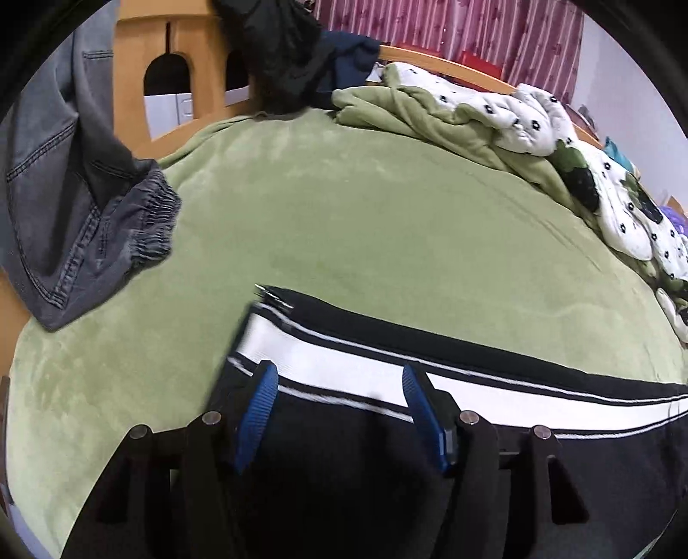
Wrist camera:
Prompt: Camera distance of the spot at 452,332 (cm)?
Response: around 20.3 centimetres

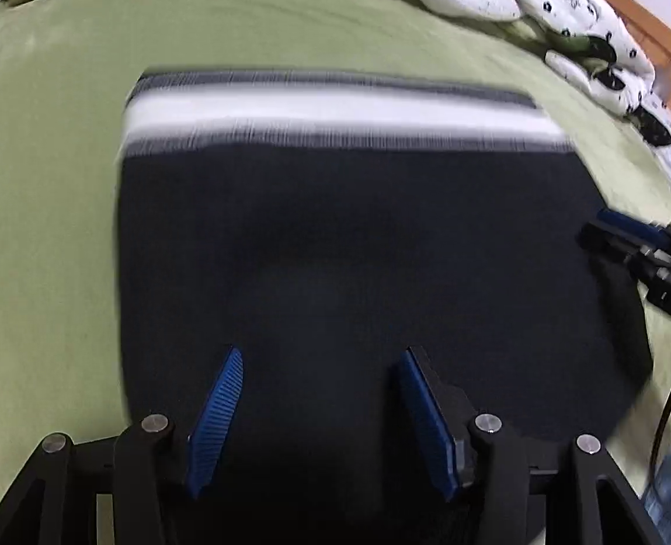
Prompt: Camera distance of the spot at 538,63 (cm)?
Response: around 59.7 centimetres

